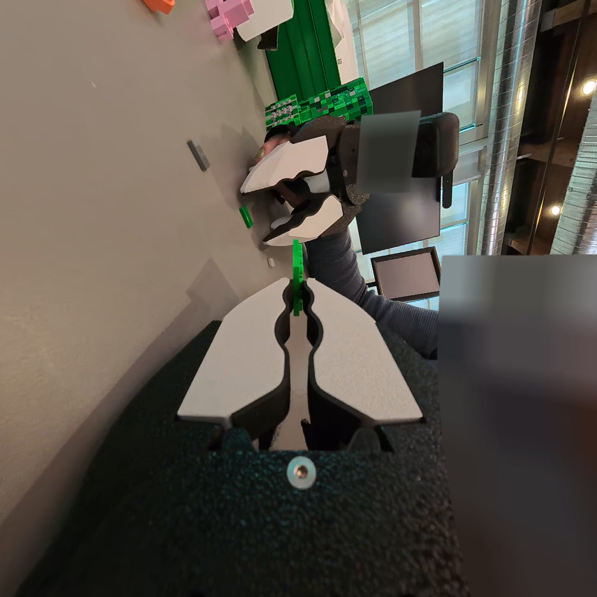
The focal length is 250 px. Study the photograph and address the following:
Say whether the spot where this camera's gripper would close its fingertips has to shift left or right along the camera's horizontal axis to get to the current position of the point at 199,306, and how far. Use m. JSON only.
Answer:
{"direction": "left", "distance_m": 0.047}

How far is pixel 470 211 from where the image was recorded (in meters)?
4.24

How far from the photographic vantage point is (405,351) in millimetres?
83

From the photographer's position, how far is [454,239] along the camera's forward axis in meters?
4.64

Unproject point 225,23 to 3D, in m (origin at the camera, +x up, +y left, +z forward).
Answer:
(0.244, 0.065, 0.222)

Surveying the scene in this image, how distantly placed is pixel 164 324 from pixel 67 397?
0.04 metres

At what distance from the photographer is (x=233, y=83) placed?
0.25 meters

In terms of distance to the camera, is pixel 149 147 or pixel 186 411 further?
pixel 149 147

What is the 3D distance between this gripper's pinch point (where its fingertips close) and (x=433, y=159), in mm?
159

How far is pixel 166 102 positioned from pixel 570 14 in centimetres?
421.3

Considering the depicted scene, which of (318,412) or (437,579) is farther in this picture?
(318,412)

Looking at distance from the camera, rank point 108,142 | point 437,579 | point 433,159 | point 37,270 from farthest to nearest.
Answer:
point 433,159 → point 108,142 → point 37,270 → point 437,579

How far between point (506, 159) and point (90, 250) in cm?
436.0

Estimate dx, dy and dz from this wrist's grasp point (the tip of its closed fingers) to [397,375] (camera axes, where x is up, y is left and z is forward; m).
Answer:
(-0.032, -0.029, -0.069)

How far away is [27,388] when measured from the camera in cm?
5.5

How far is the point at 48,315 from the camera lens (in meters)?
0.06

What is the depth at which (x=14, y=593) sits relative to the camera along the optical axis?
47mm

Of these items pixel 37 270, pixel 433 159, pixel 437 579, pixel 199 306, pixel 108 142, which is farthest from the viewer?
pixel 433 159

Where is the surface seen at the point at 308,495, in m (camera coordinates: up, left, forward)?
(-0.037, -0.002, 0.047)

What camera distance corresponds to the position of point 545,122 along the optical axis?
3.02 metres

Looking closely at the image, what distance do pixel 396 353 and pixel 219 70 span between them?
0.27 m

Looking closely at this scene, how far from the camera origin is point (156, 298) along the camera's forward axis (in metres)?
0.10

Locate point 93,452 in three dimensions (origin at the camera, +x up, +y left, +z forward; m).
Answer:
(-0.039, 0.052, 0.064)

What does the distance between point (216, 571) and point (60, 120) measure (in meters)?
0.12

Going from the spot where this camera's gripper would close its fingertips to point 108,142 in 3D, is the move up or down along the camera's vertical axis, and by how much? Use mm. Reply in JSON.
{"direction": "up", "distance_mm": 46}

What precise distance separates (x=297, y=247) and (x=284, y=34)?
1.927 feet

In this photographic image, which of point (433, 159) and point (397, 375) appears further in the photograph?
point (433, 159)
